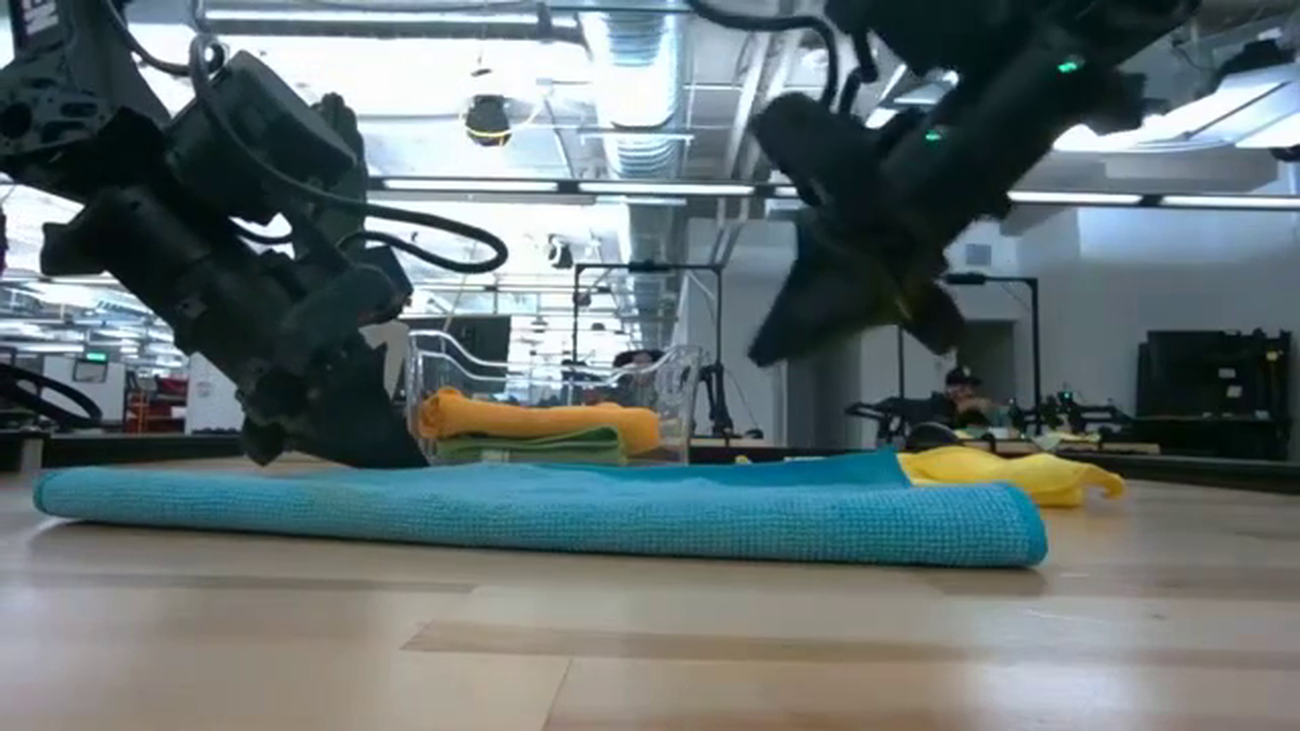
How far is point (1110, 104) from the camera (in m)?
0.312
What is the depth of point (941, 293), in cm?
37.3
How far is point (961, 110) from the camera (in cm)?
31.2
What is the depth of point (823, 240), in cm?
32.1
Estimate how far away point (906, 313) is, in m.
0.404
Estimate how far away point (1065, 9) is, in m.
0.325
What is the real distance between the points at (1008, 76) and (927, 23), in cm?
4.5
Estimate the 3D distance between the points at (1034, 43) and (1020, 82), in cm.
1.9
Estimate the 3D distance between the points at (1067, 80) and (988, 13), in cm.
4.7
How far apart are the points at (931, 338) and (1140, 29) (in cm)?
17.2
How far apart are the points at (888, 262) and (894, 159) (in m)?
0.059
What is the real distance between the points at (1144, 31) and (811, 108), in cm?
17.4
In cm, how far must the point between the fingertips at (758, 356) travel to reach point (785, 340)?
2.2
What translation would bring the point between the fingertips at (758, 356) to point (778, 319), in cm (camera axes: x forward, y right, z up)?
-1.3, 0.9, 1.9
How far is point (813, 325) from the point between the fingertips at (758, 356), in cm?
3.7
